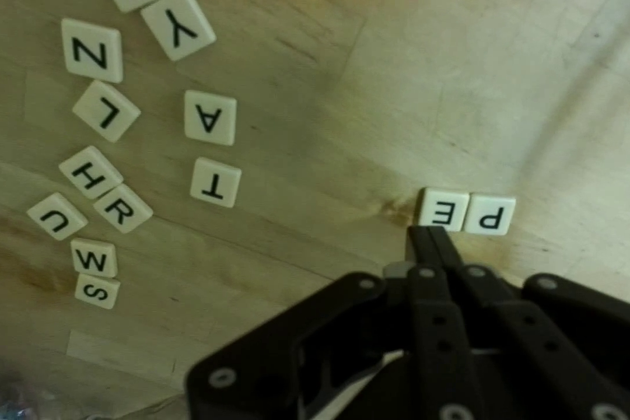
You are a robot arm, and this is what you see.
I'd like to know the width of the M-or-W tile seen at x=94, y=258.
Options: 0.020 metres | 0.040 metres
0.020 metres
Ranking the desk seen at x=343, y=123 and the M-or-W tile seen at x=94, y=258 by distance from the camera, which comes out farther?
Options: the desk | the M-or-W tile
the M-or-W tile
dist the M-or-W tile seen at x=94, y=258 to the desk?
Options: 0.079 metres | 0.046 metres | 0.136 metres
0.136 metres
